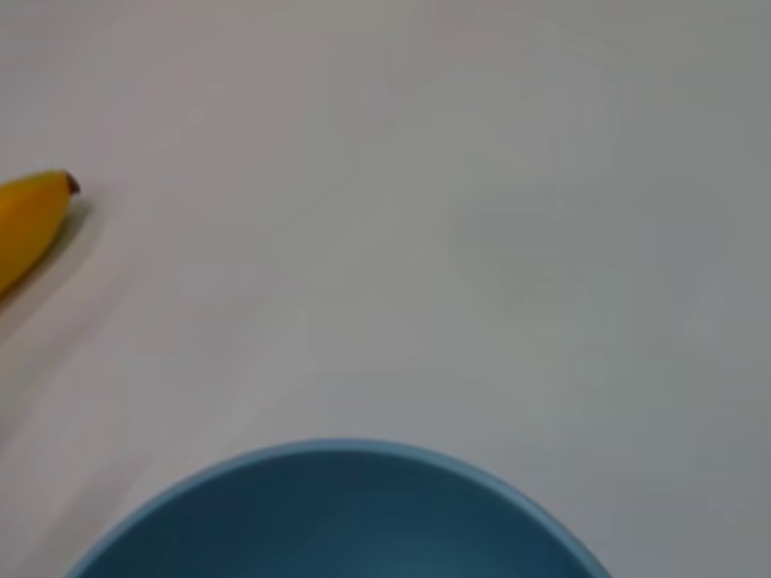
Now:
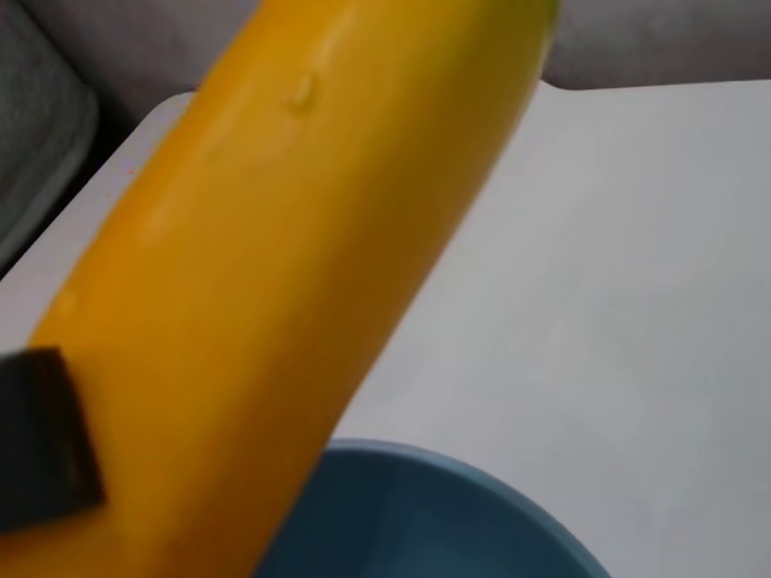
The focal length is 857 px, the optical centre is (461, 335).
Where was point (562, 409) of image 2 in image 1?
[354, 175]
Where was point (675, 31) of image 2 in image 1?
out of view
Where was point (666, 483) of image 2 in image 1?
[441, 245]
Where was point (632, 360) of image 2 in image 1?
[429, 133]
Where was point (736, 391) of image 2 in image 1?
[521, 167]
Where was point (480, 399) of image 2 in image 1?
[273, 160]
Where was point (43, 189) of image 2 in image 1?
out of view
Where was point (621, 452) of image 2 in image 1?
[404, 216]
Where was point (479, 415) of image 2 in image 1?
[269, 175]
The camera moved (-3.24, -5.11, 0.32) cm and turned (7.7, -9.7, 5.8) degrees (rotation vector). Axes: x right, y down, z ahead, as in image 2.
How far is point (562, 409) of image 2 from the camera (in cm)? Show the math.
Match in image 1: (354, 175)
Lens distortion: small
Without the rotation = (354, 175) rotated by (-7.7, 9.7, -5.8) degrees = (491, 297)
Shift in y = 297 - 409 = -112 px
Pixels from centre = 297 - 335 = -38 px
Depth = (focal length × move down - pixels from centre × move ahead) / shift = (857 × (-5.11) - (-38) × 0.32) / (-112) = (-4379.27 - (-12.16)) / (-112) = -4367.11 / (-112) = 39.0 cm
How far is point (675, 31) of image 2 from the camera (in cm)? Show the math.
Match in image 1: out of view, so can't triangulate
Estimated depth ≈ 49.5 cm
